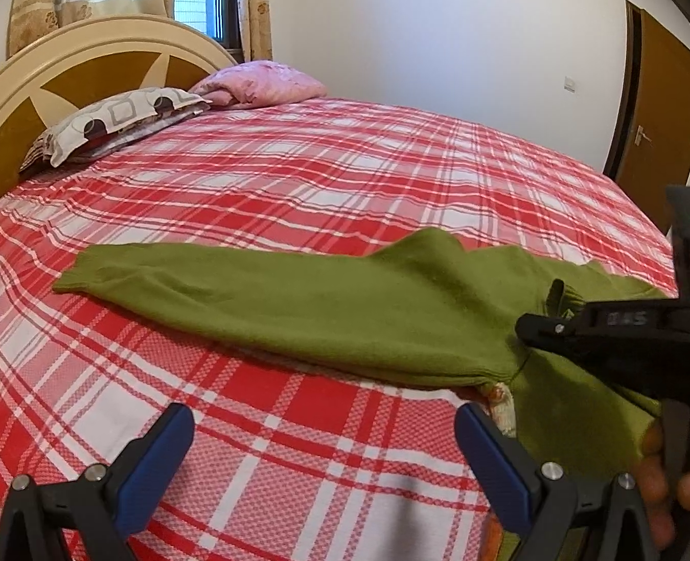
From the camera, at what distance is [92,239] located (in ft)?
0.947

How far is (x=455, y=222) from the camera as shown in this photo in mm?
350

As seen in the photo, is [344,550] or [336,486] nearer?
[344,550]

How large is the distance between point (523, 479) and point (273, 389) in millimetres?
136

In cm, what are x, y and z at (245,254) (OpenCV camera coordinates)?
(-8.8, -2.4, 26.7)

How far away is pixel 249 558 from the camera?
8.8 centimetres

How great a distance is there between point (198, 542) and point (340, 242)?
0.266 meters

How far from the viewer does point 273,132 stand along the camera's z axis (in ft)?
2.136

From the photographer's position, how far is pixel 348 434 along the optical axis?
14.6cm

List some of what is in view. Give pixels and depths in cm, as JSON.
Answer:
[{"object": "red plaid bed", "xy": [280, 181], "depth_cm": 41.4}, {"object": "cuff", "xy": [76, 278], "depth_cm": 21.4}]

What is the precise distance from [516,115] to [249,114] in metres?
1.847

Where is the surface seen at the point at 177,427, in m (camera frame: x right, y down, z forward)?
(-0.057, 0.049, 0.086)

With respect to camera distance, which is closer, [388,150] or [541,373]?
[541,373]

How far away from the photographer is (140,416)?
133 mm

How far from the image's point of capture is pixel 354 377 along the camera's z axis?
0.580ft

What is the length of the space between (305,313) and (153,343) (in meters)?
0.108

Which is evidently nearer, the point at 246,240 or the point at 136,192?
the point at 246,240

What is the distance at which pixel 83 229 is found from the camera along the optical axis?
309mm
